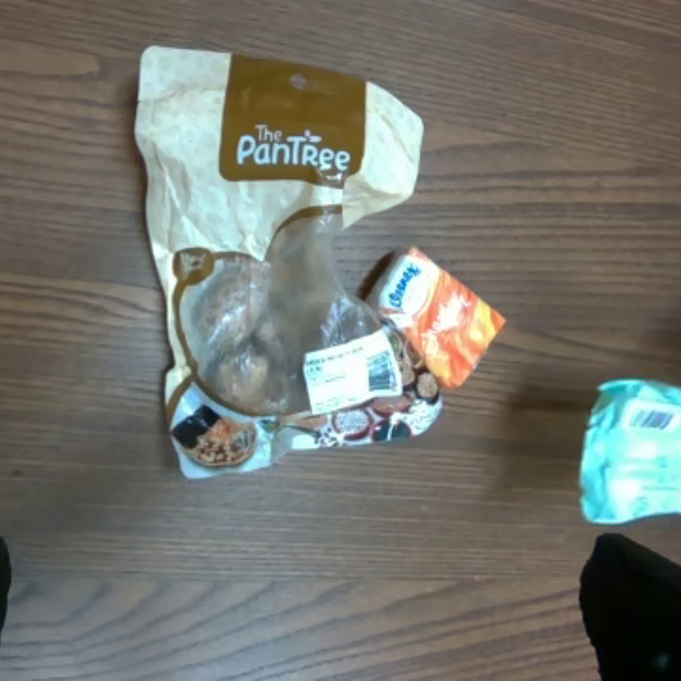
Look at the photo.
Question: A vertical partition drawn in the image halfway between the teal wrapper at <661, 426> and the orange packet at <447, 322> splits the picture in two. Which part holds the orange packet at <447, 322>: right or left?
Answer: Left.

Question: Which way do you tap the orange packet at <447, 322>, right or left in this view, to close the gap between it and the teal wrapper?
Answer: Right.

